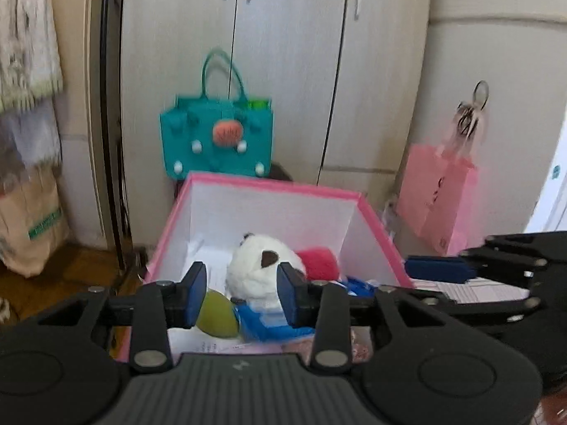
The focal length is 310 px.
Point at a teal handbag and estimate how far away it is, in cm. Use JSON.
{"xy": [217, 140], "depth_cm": 79.7}
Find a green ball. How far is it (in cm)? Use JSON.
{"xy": [217, 314], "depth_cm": 27.6}
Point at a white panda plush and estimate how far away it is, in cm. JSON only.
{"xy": [261, 264], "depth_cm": 29.1}
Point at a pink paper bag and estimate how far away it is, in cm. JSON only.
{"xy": [439, 198], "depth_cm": 77.9}
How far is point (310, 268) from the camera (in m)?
0.345
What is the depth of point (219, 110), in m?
0.781
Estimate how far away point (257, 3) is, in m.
0.822
